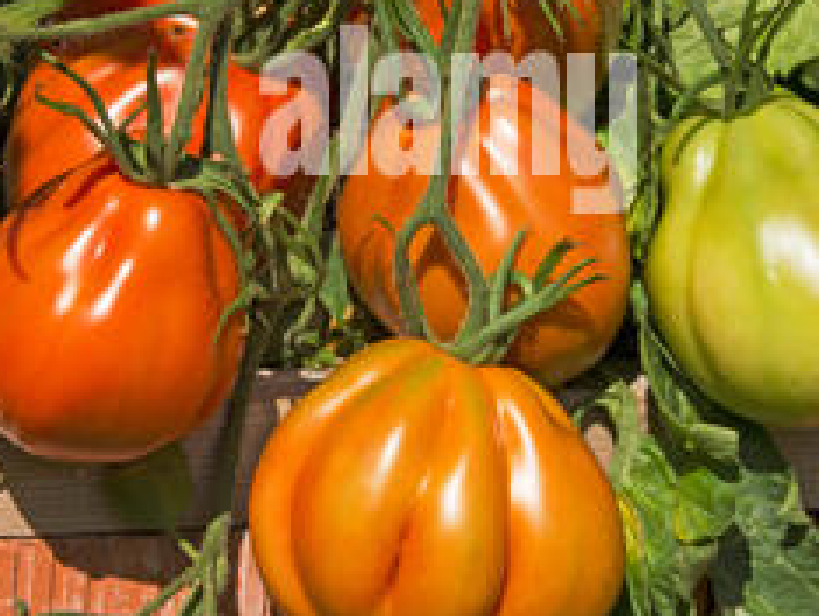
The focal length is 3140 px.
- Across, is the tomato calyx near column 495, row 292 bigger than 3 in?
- no
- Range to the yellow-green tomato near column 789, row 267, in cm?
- About 74.9 cm from the camera.
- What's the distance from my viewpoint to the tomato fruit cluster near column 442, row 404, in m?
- About 0.723 m.
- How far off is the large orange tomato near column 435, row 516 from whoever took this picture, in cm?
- Roughly 71.1 cm from the viewpoint.
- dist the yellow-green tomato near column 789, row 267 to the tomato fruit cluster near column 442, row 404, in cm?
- Looks like 9.2 cm.
